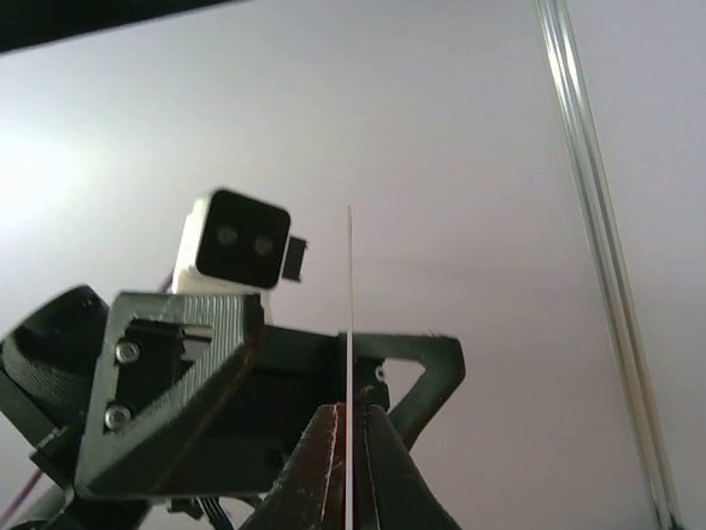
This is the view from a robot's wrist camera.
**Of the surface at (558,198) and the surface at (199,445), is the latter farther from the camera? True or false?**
false

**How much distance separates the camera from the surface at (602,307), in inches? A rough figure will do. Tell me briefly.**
Estimated at 29 in.

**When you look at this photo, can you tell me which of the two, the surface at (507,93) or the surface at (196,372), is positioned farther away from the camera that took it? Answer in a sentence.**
The surface at (507,93) is more distant.

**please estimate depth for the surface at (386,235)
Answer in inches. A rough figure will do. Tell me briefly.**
Maybe 26 in.

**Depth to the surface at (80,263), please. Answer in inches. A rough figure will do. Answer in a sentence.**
Its depth is about 23 in.

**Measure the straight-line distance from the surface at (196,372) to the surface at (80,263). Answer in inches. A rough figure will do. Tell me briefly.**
Just about 21 in.

